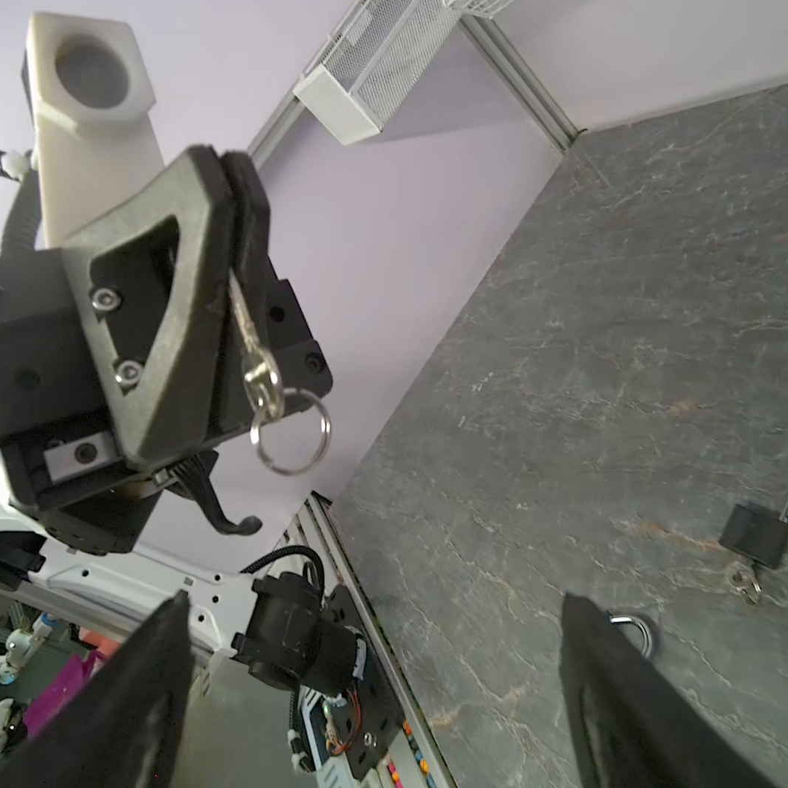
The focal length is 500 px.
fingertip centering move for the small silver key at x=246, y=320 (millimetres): left 27; up 41
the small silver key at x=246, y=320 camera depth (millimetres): 112
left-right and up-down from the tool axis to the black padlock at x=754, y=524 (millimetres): right 253; down 163
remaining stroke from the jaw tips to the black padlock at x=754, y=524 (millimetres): 179
